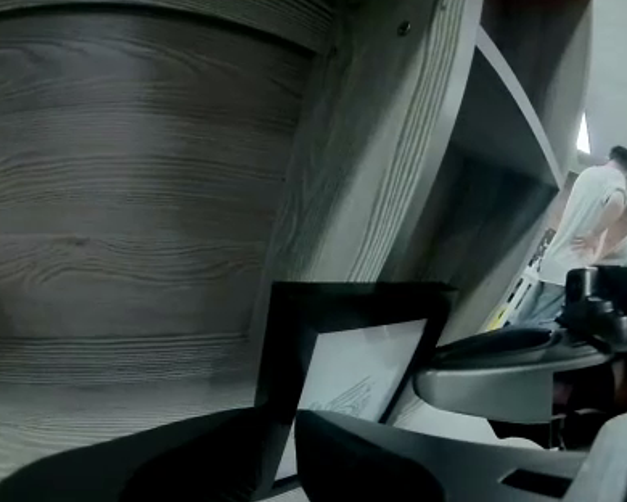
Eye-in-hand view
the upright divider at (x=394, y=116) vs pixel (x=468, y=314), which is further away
Pixel (x=468, y=314)
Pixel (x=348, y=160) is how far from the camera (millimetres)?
Approx. 138 millimetres
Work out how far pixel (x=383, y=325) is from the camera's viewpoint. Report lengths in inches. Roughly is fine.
Approx. 5 inches
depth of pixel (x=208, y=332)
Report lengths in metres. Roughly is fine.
Approx. 0.24 metres
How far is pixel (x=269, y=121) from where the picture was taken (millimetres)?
Approx. 185 millimetres
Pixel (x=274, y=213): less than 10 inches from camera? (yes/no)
Yes
